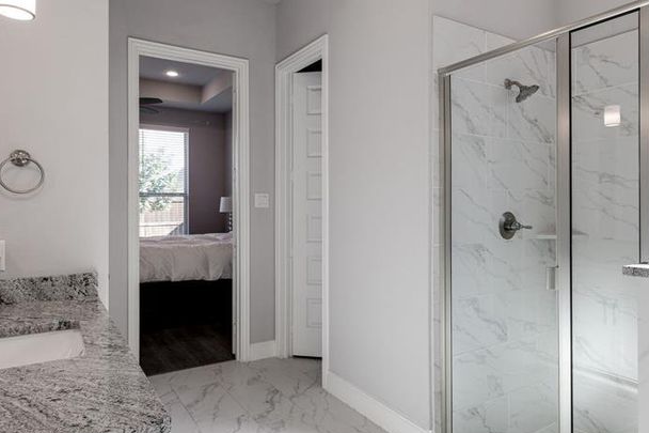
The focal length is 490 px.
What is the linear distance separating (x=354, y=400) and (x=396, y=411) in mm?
380

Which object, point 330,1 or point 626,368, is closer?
point 626,368

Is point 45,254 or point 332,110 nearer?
point 45,254

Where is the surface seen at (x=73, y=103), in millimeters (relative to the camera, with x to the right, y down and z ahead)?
(-970, -441, 1944)

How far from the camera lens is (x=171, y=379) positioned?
131 inches

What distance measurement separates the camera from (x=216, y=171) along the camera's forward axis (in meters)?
7.80

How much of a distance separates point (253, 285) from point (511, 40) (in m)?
2.40

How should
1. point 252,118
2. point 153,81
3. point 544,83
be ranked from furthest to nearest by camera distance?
point 153,81 → point 252,118 → point 544,83

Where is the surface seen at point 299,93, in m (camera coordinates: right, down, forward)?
(-0.18, -0.93, 3.67)

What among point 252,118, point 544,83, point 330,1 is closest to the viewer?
point 544,83

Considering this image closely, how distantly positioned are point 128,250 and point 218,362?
1058 millimetres

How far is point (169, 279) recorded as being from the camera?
15.7ft

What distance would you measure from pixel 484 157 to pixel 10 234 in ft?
6.30

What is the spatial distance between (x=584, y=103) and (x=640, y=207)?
459 millimetres

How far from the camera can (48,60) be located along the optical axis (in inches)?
74.7

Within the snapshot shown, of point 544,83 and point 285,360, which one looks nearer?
point 544,83

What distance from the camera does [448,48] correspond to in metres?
2.28

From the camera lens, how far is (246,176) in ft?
11.8

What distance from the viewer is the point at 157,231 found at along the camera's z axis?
7.34 metres

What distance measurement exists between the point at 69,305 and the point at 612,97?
2039mm

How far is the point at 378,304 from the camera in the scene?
2.65 m

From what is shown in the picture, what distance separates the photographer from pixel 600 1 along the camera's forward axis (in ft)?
8.52

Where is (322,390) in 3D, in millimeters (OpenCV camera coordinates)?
(-5, 1088, 3111)
